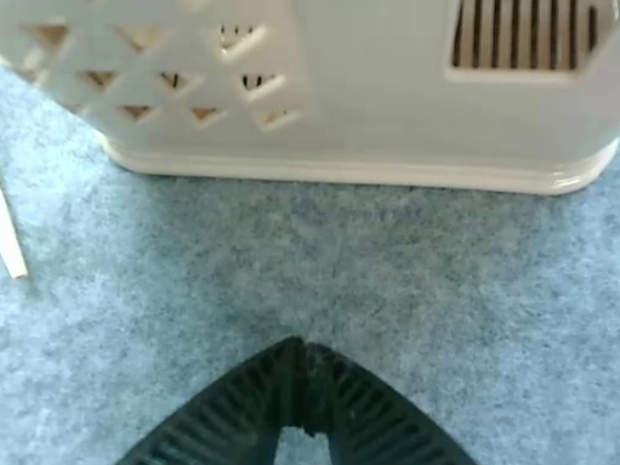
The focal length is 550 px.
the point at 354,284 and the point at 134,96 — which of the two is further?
the point at 354,284

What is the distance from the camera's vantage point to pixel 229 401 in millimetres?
105

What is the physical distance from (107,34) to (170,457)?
0.231 feet

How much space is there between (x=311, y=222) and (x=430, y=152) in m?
0.04

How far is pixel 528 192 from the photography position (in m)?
0.14

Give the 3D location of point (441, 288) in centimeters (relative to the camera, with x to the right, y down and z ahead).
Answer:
(3.4, 1.5, 14.1)

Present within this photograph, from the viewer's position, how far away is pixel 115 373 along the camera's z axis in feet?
0.49

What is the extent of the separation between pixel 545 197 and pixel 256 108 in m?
0.08

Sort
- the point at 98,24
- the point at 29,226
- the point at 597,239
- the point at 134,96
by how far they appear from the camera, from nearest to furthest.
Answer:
the point at 98,24
the point at 134,96
the point at 597,239
the point at 29,226

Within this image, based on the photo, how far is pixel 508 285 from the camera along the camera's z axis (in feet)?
0.46

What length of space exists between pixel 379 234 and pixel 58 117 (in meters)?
0.10

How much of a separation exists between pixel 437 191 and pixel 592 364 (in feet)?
0.19

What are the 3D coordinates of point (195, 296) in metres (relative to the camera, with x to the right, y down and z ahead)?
(-0.031, 0.018, 0.150)

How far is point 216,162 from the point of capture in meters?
0.15

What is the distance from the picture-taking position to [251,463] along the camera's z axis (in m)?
0.09

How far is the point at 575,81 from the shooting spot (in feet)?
0.30

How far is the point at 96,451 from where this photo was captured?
144 mm

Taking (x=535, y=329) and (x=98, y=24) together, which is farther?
(x=535, y=329)

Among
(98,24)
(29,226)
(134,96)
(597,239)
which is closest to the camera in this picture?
(98,24)

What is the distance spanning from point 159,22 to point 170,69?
1.6 cm

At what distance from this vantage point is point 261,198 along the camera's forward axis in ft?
0.51

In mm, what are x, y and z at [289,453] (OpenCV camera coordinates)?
(-5, 55, 135)

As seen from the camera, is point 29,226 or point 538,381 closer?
point 538,381
